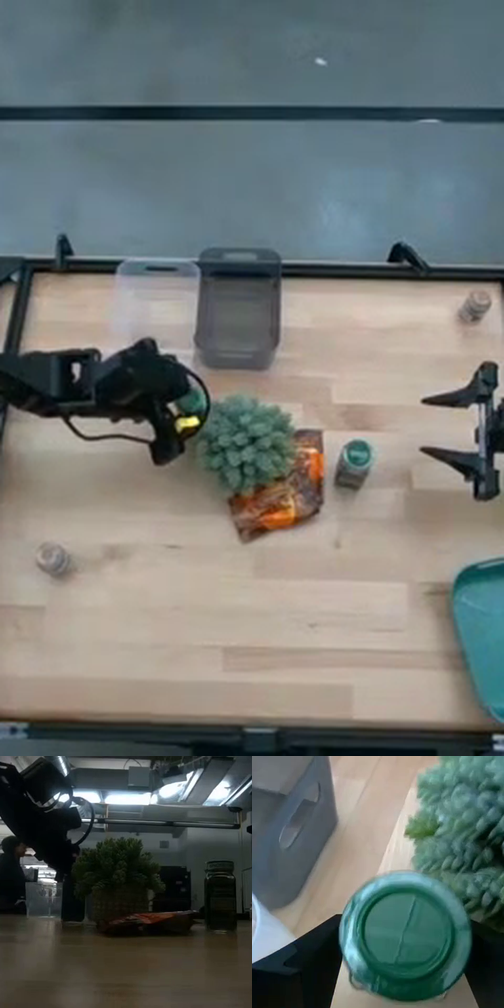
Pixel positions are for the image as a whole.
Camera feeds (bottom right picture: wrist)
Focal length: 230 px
- How far should the jaws open to grab the green-lidded jar at (404, 934) in mm?
- Approx. 44 millimeters.
- what is distance of the green-lidded jar at (404, 934) to the camera
(Unit: mm)
- Approx. 75 millimeters.
